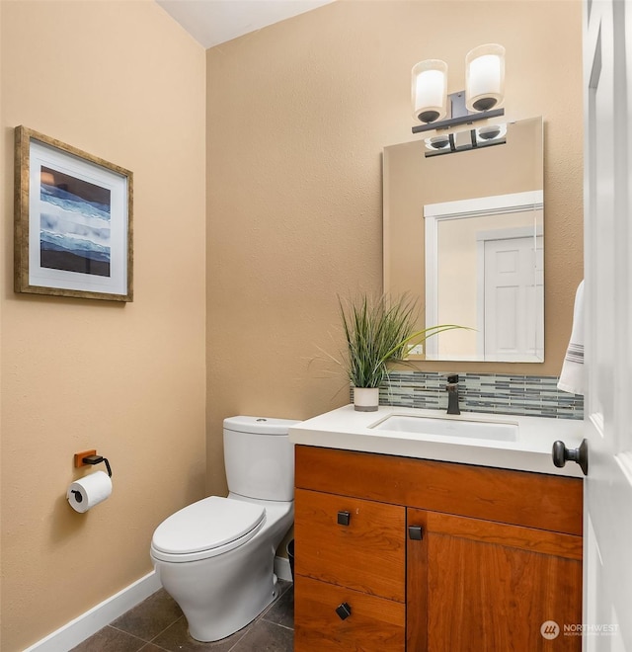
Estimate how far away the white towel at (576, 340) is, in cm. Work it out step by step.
Edges: (580, 281), (580, 395)
Physical span ≈ 32.1 cm
Span in the image = 395 − 281 = 114 px
Focal length ≈ 440 px
Distance from the camera = focal length × physical span ÷ span in the image = 440 × 32.1 ÷ 114 = 123.9 cm
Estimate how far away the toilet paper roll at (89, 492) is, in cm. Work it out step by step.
Edges: (68, 504), (110, 477)
Physical span ≈ 18.3 cm
Span in the image = √((110 − 68)² + (504 − 477)²) = 50 px
Distance from the camera = focal length × physical span ÷ span in the image = 440 × 18.3 ÷ 50 = 161.0 cm
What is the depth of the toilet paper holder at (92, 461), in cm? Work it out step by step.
Edges: (73, 459), (111, 468)
Physical span ≈ 15.2 cm
Span in the image = √((111 − 73)² + (468 − 459)²) = 39 px
Distance from the camera = focal length × physical span ÷ span in the image = 440 × 15.2 ÷ 39 = 171.5 cm
